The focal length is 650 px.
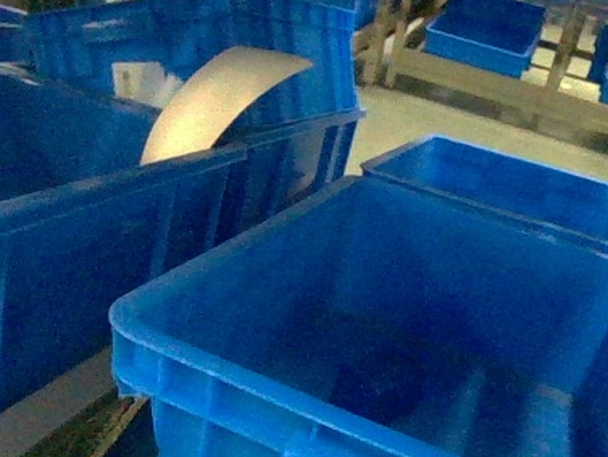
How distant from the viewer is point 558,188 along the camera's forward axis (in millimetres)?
996

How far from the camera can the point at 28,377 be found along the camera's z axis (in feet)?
1.563

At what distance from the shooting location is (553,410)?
0.618m

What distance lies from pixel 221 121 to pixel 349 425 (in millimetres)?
451

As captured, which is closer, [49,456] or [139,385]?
[49,456]

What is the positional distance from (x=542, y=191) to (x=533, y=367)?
42.9 cm

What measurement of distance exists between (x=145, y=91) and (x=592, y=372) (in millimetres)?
597

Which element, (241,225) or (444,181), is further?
(444,181)

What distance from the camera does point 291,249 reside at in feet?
1.760

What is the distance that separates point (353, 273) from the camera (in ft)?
2.346

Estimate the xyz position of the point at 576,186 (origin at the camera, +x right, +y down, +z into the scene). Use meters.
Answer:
(0.426, -0.066, 0.981)

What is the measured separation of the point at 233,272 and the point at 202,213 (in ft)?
0.826

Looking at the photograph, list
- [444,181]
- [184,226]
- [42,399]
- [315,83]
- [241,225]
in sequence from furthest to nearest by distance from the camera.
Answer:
[444,181] → [315,83] → [241,225] → [184,226] → [42,399]

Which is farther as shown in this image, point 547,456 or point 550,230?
point 550,230

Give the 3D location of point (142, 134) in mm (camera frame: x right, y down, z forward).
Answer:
(-176, -103, 740)

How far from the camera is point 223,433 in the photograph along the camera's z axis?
30.2cm

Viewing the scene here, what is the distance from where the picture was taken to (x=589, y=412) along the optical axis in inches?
23.10

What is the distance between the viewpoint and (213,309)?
0.422m

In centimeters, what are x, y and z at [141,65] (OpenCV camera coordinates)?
(-19.1, -19.3, 79.8)

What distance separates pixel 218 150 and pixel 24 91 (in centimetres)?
28.0

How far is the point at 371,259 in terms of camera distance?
70.7cm

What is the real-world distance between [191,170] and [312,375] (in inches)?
8.70

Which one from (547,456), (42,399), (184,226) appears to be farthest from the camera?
(184,226)
